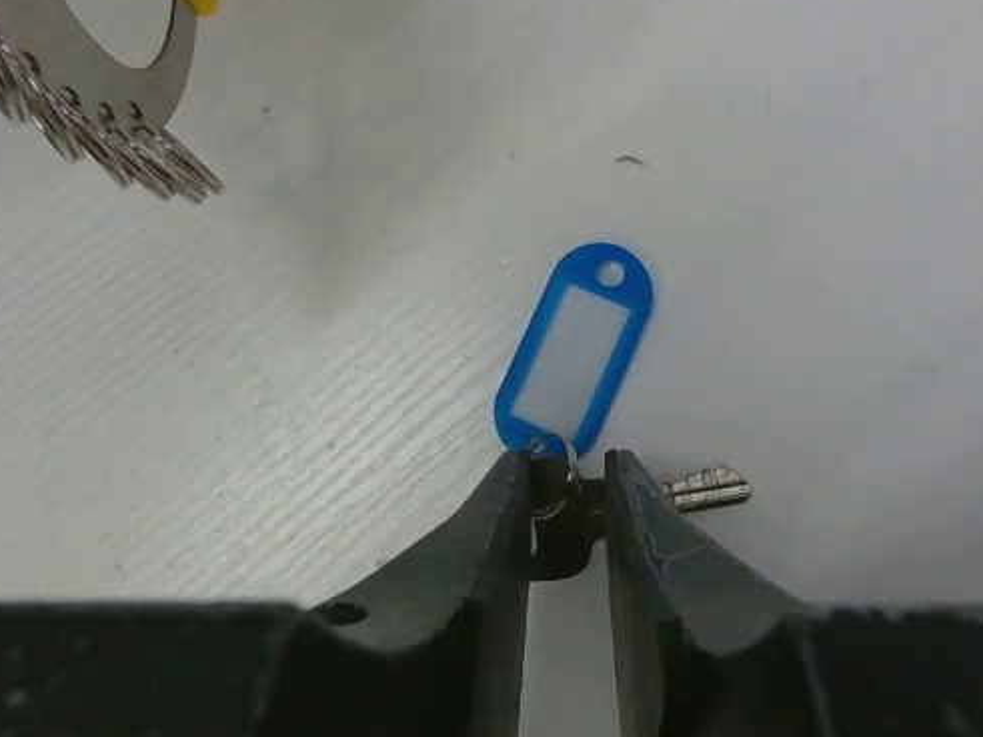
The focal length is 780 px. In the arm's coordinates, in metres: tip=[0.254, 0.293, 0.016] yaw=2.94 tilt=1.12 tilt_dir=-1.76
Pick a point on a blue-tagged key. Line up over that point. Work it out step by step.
Blue-tagged key: at (575, 351)
Where the gripper would land: (570, 465)
Error right in the image ≈ 0.000 m
Error up in the image ≈ 0.024 m
Image right, in the arm's axes = (cos(yaw), sin(yaw)) = (cos(2.94), sin(2.94)) = (-0.980, 0.200)
Image up, in the arm's axes = (-sin(yaw), cos(yaw)) = (-0.200, -0.980)
Move = error right * image right + error up * image up = 0.000 * (-0.980, 0.200) + 0.024 * (-0.200, -0.980) = (-0.005, -0.024) m
Goal = tip + move = (0.254, 0.293) + (-0.005, -0.024) = (0.249, 0.269) m
Distance to move = sqrt((-0.005)^2 + (-0.024)^2) = 0.025 m
Already lined up (within 0.02 m)? 0.025 >= 0.02, so no
